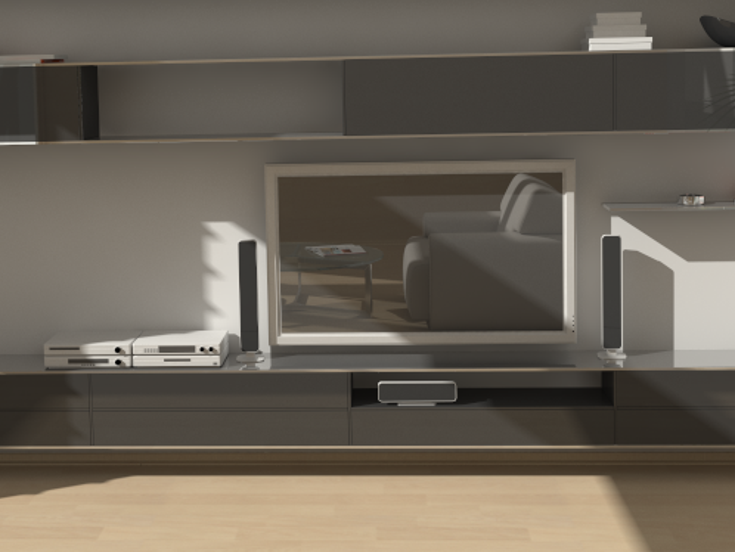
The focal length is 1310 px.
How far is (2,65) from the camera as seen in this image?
16.1 ft

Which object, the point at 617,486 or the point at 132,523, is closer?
the point at 132,523

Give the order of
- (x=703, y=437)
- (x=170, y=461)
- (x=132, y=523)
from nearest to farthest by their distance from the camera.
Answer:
(x=132, y=523) → (x=703, y=437) → (x=170, y=461)

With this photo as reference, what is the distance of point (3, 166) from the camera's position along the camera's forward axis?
528 centimetres

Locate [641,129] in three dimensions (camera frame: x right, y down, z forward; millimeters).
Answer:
(1021, -551, 4920)

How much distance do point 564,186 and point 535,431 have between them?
3.13ft

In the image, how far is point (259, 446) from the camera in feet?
16.9

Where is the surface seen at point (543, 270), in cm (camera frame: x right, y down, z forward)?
(69, -2, 523)

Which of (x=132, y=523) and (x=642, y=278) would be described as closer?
(x=132, y=523)

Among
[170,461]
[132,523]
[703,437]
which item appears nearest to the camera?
[132,523]

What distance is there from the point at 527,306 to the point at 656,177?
2.37 ft

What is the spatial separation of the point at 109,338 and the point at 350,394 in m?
0.99

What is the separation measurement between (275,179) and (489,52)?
0.99 metres

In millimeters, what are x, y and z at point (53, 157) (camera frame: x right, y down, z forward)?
(-1281, -483, 5270)

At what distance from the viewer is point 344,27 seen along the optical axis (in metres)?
5.17

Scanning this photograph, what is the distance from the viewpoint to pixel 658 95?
4.90 metres

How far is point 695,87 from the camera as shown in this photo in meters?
4.89

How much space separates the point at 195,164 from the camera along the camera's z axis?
5.27 metres

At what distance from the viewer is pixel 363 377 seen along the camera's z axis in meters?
5.40

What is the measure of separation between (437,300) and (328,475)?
82 cm

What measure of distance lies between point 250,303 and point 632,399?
1.52 metres

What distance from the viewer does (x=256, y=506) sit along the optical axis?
16.2 feet
